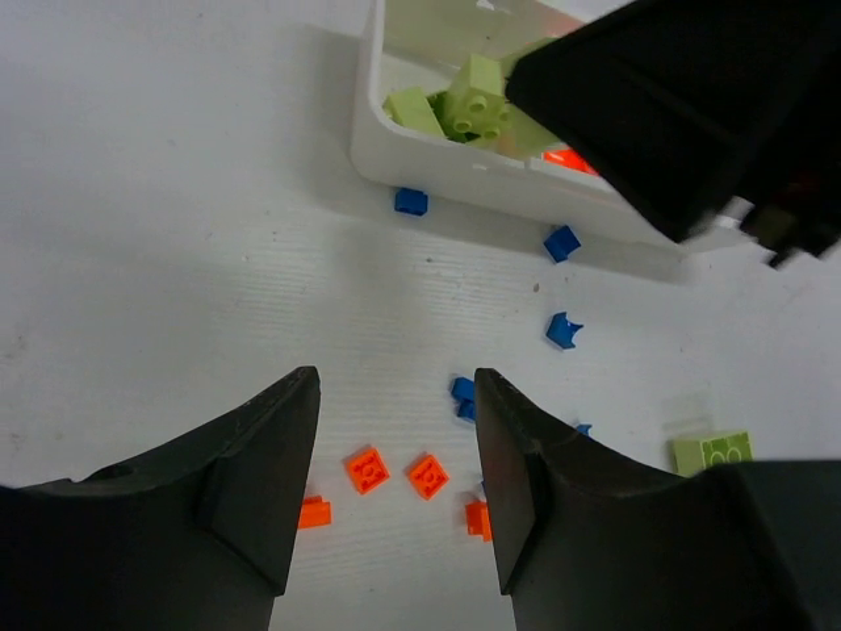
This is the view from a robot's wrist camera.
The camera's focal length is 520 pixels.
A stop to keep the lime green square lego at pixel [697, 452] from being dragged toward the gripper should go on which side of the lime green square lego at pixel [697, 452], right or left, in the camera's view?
left
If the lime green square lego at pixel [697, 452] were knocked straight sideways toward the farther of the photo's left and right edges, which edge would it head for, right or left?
left
